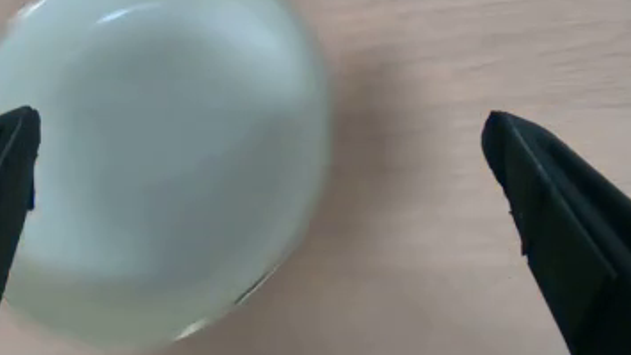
What's the range from the camera to the point at (x=464, y=149)?
=> roughly 20.2 centimeters
What's the range from the camera to the point at (x=383, y=73)?
=> roughly 21.8 centimeters
What's the range from the camera to the point at (x=564, y=57)?
=> roughly 21.1 centimeters
What's the range from the camera to the point at (x=224, y=123)?
=> roughly 21.8 centimeters
